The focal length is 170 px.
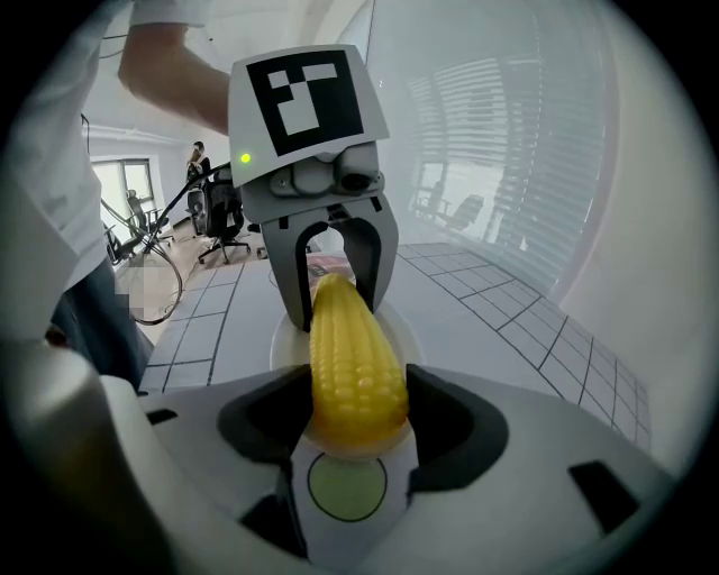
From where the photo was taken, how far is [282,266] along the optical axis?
0.111 meters

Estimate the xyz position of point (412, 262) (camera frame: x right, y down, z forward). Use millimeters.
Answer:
(102, -45, 318)

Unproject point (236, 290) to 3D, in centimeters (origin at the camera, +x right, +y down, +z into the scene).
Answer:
(-17.1, 0.6, 20.4)

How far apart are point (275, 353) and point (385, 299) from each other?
14.1 cm

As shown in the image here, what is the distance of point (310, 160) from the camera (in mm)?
84

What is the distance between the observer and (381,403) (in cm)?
6.5

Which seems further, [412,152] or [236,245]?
[236,245]

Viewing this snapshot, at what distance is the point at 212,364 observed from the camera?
0.114m

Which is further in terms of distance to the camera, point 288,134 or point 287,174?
point 287,174

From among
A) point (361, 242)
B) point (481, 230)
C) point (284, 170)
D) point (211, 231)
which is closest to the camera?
point (284, 170)

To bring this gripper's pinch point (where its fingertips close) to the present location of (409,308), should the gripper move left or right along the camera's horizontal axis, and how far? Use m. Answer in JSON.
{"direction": "right", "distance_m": 0.068}

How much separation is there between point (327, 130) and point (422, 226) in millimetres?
559

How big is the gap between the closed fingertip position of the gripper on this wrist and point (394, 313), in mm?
86

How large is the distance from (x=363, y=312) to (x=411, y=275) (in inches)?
7.19

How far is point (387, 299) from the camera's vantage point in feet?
0.703

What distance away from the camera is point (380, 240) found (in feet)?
0.460

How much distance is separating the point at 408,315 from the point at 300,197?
0.162 m

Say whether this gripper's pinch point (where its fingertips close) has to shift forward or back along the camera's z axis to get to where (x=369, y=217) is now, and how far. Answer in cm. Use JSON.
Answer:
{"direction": "forward", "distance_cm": 2.1}

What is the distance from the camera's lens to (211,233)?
4.316 feet

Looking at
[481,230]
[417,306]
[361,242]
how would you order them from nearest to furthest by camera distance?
[361,242] → [417,306] → [481,230]

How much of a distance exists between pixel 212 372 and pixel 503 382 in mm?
259

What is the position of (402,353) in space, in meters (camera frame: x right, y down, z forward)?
(0.037, 0.058, 0.137)

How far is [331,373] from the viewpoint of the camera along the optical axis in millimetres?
76

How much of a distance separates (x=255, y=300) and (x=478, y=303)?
0.302 meters

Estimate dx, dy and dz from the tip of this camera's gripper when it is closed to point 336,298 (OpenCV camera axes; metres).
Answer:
(-0.010, -0.044, 0.018)

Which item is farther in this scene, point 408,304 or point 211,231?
point 211,231

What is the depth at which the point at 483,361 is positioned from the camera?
0.137 m
